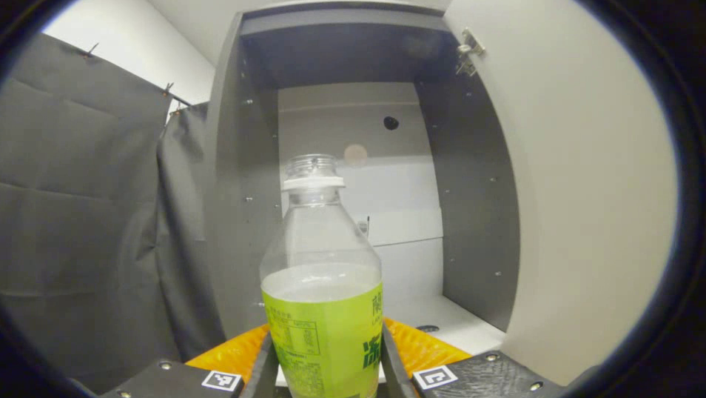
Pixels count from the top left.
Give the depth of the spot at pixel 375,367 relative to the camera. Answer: Approx. 9.6 centimeters
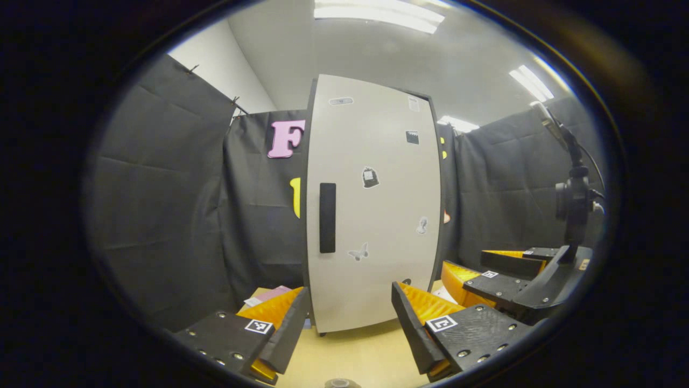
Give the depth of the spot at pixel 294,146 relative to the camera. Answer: Approx. 105.4 centimeters
